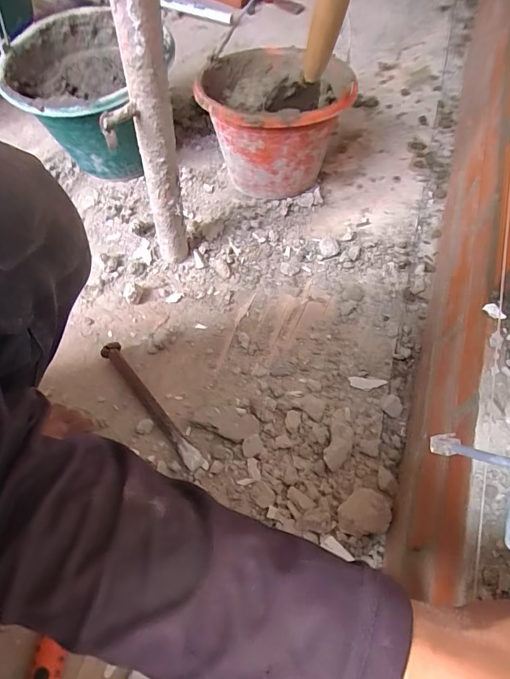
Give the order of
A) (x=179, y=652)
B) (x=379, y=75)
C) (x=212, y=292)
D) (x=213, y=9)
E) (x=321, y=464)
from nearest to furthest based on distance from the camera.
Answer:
1. (x=179, y=652)
2. (x=321, y=464)
3. (x=212, y=292)
4. (x=379, y=75)
5. (x=213, y=9)

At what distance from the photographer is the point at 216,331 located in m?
0.59

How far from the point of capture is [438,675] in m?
0.15

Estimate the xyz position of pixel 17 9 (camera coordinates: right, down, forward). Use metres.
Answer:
(-0.502, -0.698, 0.869)

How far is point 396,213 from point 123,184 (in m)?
0.49

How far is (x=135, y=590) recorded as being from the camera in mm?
185

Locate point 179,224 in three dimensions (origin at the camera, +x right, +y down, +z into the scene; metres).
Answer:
(-0.109, -0.167, 0.590)

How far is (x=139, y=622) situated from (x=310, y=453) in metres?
0.34

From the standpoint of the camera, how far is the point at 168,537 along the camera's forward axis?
19.3cm

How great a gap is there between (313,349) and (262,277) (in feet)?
0.49

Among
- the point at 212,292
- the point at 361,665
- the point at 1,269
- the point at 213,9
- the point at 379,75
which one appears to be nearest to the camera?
the point at 361,665

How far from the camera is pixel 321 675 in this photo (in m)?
0.16

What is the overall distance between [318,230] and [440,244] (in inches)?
8.14

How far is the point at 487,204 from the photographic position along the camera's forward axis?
1.529 ft

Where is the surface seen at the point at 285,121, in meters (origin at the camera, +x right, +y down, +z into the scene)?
(0.041, -0.295, 0.556)

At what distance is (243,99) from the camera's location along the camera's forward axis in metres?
0.70

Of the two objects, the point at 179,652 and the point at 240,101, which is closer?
the point at 179,652

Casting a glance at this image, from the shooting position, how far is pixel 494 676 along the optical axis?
141 millimetres

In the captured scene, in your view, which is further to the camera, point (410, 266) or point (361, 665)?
point (410, 266)

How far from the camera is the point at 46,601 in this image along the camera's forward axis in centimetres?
19.0

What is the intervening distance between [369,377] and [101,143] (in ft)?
1.82

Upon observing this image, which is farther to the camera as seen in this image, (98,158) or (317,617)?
(98,158)

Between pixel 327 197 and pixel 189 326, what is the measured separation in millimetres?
344
